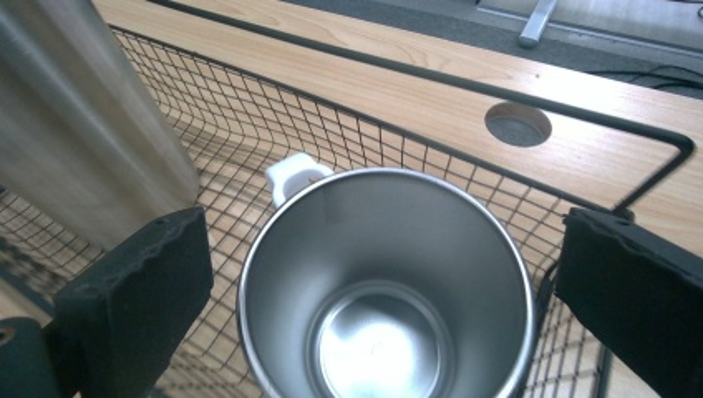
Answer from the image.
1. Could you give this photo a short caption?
Metal cup in a wire basket
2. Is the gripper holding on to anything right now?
Nothing, it looks open
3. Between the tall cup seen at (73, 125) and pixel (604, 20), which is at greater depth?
pixel (604, 20)
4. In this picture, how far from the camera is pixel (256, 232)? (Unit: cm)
23.8 cm
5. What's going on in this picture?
A robot gripper's dark jaws are open on either side of an empty metal cup in a black wire basket, with a wood-grain surface around it.
